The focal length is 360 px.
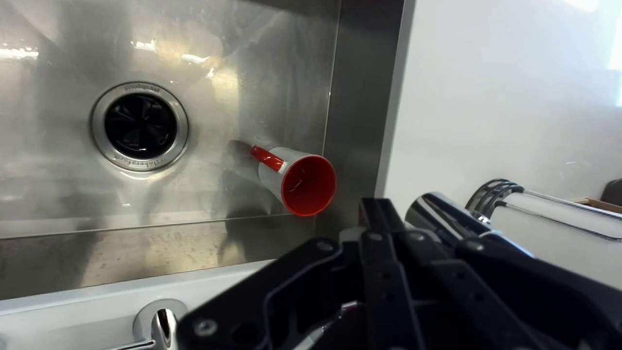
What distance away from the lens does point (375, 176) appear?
0.52m

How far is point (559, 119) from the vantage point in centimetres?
69.4

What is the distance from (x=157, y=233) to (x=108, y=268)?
0.338 ft

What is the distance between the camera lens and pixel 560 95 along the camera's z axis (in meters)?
0.67

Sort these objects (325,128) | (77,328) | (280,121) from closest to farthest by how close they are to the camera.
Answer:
(77,328) < (280,121) < (325,128)

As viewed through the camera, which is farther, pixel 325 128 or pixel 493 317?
pixel 325 128

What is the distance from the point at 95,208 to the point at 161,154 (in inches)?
4.24

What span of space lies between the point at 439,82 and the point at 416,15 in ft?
0.33

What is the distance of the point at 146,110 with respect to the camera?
47.1 cm

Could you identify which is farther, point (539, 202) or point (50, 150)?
point (539, 202)

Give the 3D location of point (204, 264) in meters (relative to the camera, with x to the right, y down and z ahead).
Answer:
(-0.131, 0.107, 0.432)

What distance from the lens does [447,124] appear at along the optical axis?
54.0 cm

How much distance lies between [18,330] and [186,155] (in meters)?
0.27

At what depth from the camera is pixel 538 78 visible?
0.62m

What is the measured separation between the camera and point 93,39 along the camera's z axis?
419 millimetres

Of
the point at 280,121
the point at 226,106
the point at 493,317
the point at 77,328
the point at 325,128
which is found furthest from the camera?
the point at 325,128

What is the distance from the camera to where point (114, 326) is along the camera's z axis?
1.147ft

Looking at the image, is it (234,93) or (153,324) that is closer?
(153,324)

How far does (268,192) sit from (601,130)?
75.3cm

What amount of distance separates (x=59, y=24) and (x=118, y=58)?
0.06m

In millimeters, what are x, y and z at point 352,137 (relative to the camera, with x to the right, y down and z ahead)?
(62, -61, 561)

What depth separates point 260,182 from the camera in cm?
57.8

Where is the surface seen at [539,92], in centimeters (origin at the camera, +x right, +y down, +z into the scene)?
(40.2, -15.0, 63.5)
